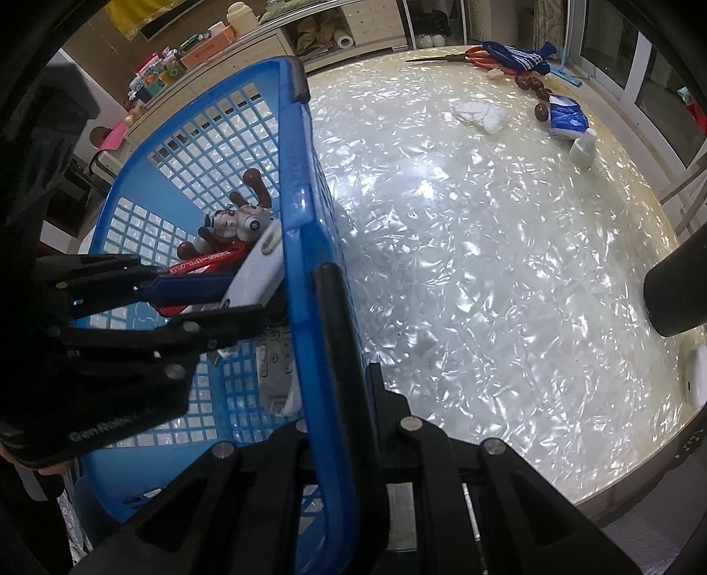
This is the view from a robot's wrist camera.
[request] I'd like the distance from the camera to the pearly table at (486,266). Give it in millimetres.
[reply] 185
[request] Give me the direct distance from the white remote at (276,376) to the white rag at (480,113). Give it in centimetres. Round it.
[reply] 31
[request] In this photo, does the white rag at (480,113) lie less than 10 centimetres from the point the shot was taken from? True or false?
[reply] False.
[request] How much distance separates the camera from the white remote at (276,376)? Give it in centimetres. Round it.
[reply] 17
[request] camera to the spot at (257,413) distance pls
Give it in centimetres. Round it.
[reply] 20
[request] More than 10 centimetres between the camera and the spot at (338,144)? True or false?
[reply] True.
